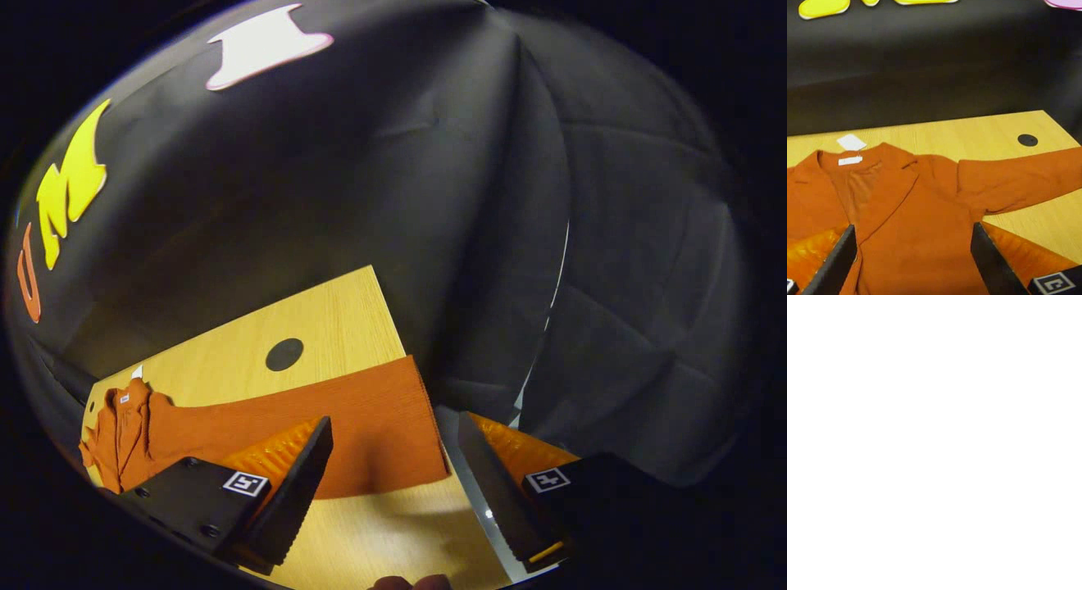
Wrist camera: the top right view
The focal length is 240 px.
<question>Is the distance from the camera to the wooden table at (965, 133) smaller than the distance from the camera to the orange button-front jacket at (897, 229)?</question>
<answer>No.</answer>
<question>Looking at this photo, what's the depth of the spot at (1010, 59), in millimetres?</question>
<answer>That's 537 millimetres.</answer>
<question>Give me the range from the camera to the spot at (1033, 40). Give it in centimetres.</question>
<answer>About 50.6 centimetres.</answer>
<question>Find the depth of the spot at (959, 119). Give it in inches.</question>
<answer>25.8 inches from the camera.</answer>
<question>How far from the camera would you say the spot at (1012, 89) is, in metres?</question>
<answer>It's about 0.610 metres away.</answer>
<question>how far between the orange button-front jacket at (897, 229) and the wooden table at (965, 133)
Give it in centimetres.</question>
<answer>33.8 centimetres</answer>
